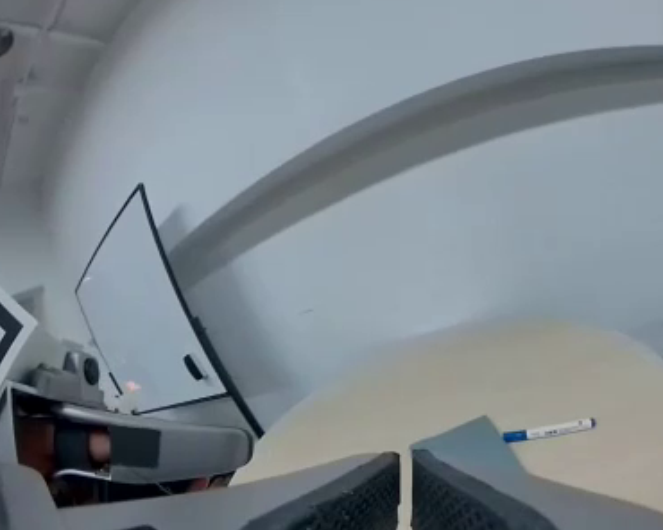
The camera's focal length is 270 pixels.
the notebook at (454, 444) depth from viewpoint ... 36.6 centimeters
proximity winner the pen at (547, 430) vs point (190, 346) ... the pen at (547, 430)
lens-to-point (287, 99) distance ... 92.8 centimeters
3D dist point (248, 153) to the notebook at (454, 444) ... 111.0 centimeters
